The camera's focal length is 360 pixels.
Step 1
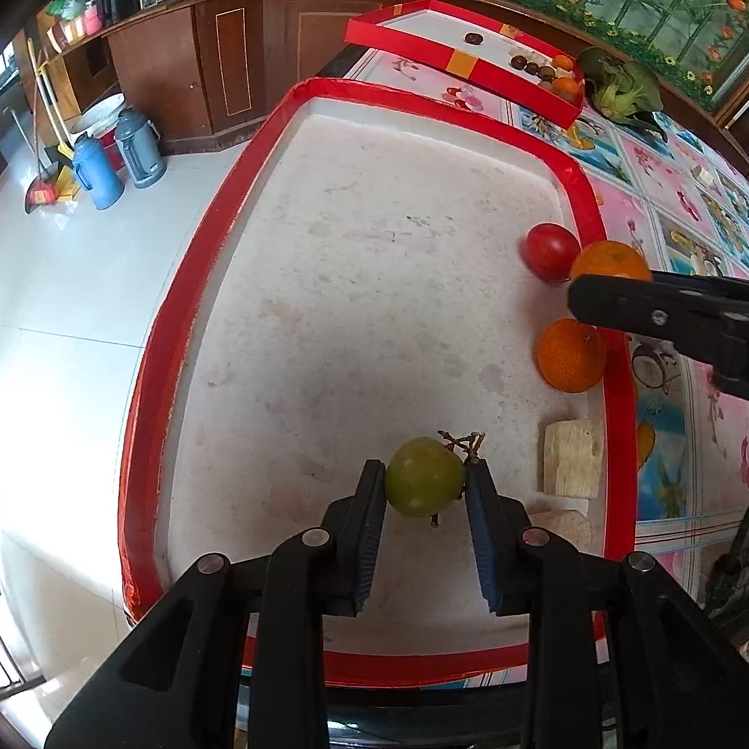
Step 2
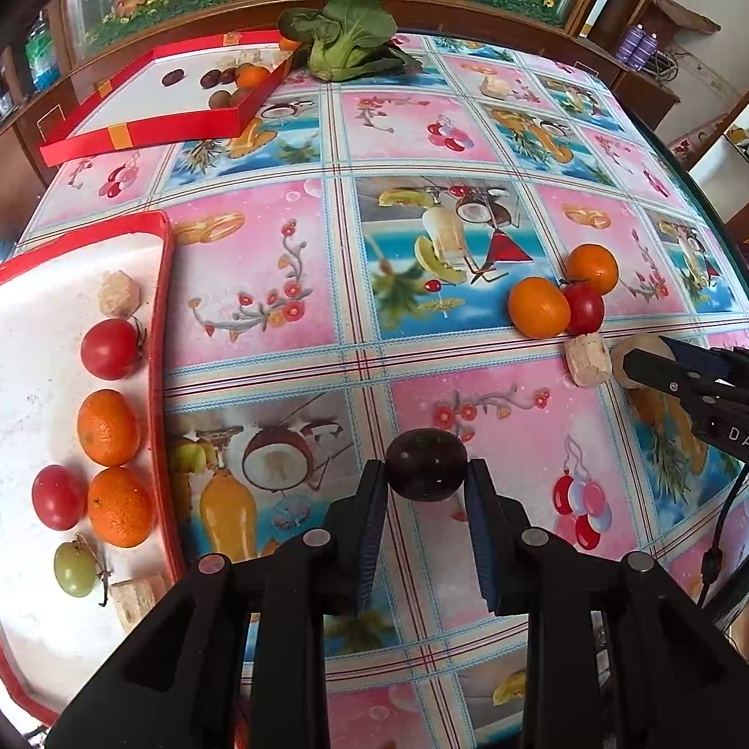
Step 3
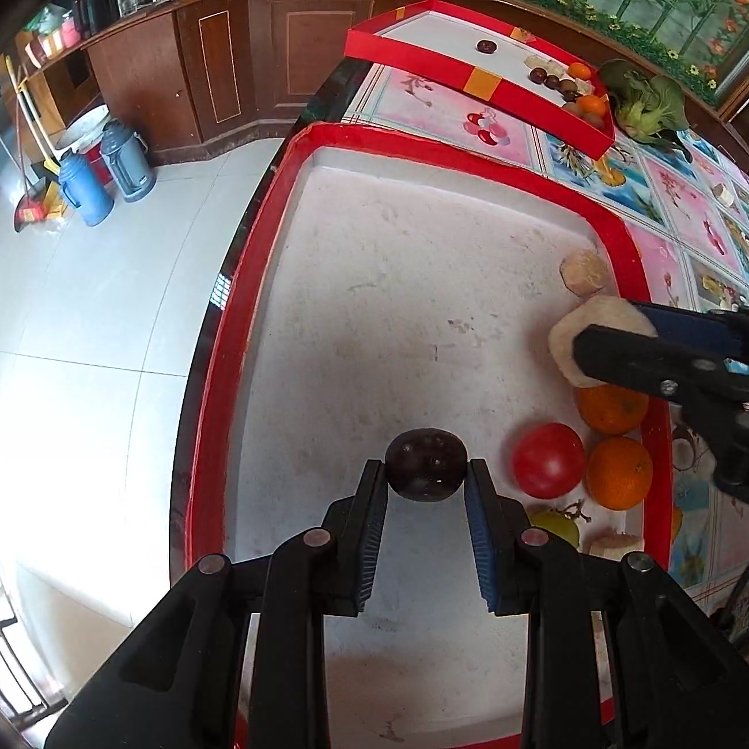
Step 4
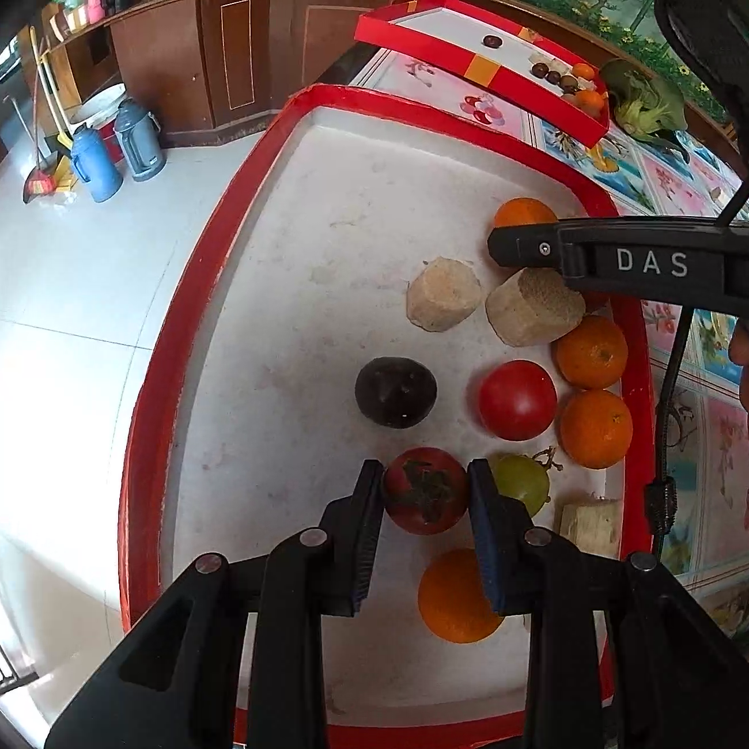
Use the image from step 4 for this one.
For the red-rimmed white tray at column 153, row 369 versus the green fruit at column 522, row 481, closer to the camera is the red-rimmed white tray.
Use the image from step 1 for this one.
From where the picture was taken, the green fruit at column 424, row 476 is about 0.107 metres away.
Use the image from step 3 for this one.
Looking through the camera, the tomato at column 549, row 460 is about 0.129 metres away.
